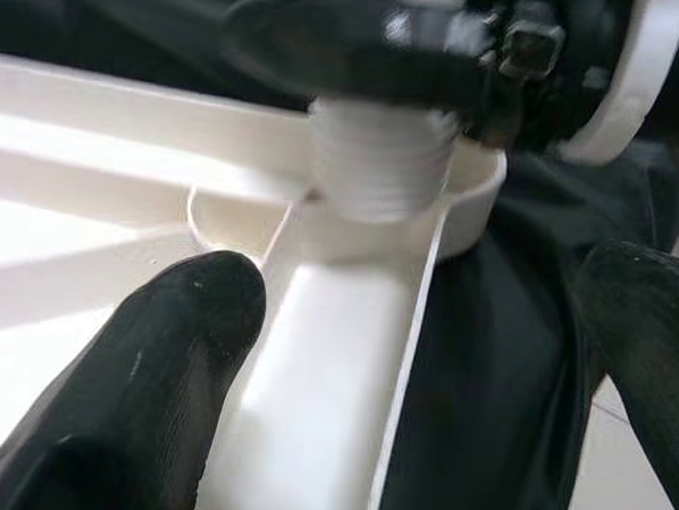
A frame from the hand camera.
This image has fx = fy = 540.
At what distance from the camera does the spot at pixel (33, 191) appear? Answer: I'd say 212mm.
Which one is more distant from the lens: the spot at pixel (291, 485) or the spot at pixel (103, 227)? Answer: That's the spot at pixel (103, 227).
Need depth of the spot at pixel (530, 460) from the camera. Answer: Around 182mm.
